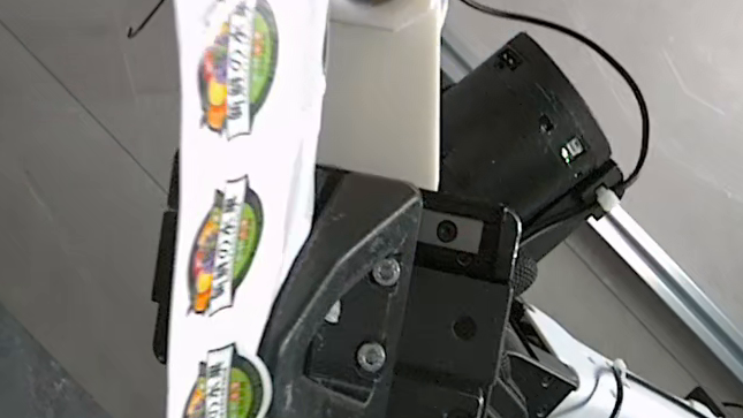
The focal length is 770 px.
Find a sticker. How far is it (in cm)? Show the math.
Pixel: (224, 252)
Edge pixels: (200, 313), (247, 183)
Span in pixels = √((247 - 200)² + (313 - 183)²) = 138 px
Real span ≈ 2.2 cm
Depth = focal length × real span / span in pixels = 770 × 2.2 / 138 = 12.3 cm
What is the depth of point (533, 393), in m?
0.344
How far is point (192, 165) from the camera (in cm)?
11.8
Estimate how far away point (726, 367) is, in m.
0.725
